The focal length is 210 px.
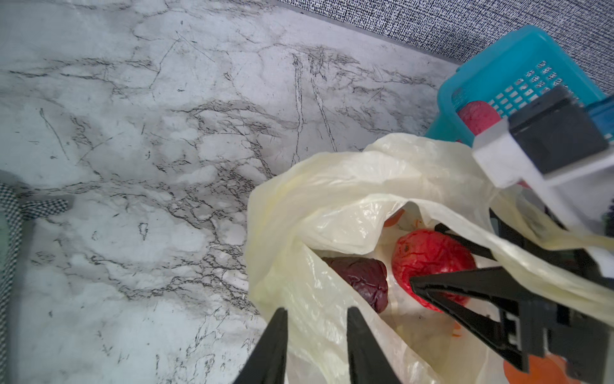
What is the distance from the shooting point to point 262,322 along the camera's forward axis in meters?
0.21

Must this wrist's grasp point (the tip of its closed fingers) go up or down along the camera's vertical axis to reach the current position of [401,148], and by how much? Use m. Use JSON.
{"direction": "up", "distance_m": 0.083}

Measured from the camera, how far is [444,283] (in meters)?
0.15

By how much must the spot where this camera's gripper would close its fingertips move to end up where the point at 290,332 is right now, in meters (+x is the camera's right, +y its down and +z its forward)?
(-0.015, 0.030, 0.039)

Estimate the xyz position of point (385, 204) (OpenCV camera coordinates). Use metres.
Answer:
(0.048, 0.006, 0.145)

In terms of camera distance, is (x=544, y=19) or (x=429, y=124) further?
(x=544, y=19)

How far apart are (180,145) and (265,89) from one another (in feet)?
0.40

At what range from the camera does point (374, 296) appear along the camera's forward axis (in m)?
0.18

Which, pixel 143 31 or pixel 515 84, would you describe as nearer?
pixel 143 31

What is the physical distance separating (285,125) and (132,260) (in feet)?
0.67

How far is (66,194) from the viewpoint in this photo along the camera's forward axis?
195 millimetres

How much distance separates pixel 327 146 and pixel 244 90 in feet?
0.40

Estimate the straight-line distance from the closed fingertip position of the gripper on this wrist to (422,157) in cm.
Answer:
12.9

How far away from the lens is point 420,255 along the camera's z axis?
0.586 ft

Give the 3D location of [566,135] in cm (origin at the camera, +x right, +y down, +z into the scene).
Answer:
(11.4, -2.6, 9.7)

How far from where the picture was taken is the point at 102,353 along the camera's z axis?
0.567 ft

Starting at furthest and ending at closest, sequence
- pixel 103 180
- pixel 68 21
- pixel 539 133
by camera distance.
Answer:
pixel 68 21 → pixel 103 180 → pixel 539 133

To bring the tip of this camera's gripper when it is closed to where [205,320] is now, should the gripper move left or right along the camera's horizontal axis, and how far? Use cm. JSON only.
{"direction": "left", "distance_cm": 9.9}

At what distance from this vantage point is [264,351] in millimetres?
67

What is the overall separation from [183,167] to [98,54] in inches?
6.11

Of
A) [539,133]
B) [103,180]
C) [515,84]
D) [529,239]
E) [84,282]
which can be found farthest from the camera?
[515,84]

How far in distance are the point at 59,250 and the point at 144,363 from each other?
0.381 feet

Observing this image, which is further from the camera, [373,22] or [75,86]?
[373,22]

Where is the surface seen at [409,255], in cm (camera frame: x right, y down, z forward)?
(8.2, 4.8, 18.5)

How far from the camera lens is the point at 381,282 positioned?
183 millimetres

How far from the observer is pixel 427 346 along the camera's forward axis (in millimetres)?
235

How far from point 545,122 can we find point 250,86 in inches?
10.81
